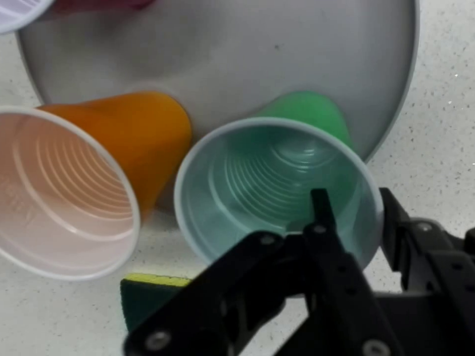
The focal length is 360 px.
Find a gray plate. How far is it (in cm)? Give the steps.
Location: (272, 55)
Endpoints: (32, 80), (409, 80)
Size in the image = 409 - 32 = 377 px
True size ≈ 26.8 cm
Distance = focal length * true size / size in the image = 360 * 26.8 / 377 = 25.6 cm
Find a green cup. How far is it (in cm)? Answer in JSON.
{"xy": [267, 183], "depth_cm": 21.8}
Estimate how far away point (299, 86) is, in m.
0.252
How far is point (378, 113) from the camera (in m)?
0.253
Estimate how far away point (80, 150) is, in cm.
20.9
